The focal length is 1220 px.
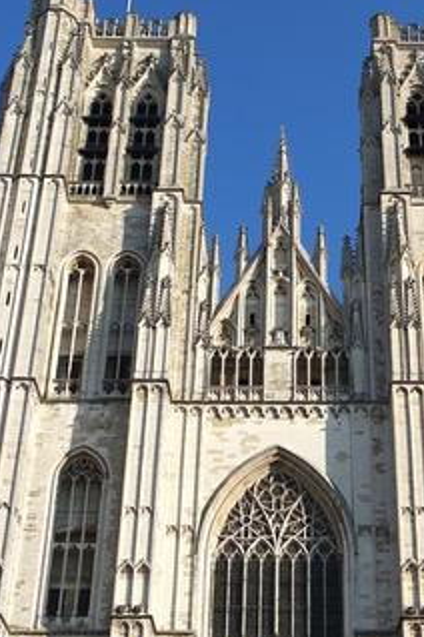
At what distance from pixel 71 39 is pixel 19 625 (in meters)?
19.7

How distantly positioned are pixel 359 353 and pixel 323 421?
241cm

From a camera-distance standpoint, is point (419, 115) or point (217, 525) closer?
point (217, 525)

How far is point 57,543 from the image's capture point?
30428 millimetres

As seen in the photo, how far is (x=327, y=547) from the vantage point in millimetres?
29843

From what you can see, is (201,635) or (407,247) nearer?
(201,635)

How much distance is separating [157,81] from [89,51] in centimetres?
257

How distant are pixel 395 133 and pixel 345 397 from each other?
9.30 meters

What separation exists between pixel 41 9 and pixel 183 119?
6.67 meters

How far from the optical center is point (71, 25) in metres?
40.3

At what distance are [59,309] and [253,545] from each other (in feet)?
30.1

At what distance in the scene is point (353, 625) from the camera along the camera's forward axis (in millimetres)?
28176

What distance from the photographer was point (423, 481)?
29054mm

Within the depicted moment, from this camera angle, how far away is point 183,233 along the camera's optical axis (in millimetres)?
35419

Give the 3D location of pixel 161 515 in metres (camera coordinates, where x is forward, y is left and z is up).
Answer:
(29.48, 1.24, -4.77)

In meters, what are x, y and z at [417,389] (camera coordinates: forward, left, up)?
(30.55, -5.18, -1.79)

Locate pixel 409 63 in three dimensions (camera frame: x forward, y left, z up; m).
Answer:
(39.52, -6.34, 8.19)

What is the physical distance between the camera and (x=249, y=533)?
3021cm

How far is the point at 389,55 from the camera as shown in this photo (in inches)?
1548

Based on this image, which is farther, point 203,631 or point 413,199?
point 413,199

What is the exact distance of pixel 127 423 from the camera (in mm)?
31853
